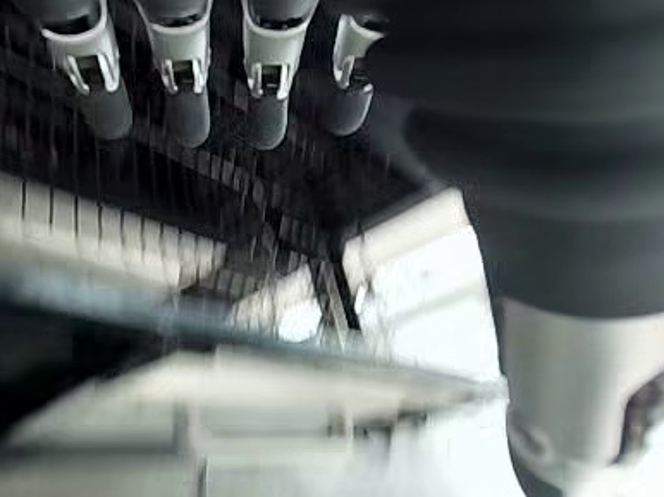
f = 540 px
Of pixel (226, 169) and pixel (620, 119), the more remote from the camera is pixel (226, 169).
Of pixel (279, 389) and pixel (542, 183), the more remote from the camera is pixel (279, 389).
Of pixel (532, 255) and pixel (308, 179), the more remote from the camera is pixel (308, 179).
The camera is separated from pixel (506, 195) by 70 mm.
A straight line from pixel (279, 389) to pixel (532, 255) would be 262 mm long.
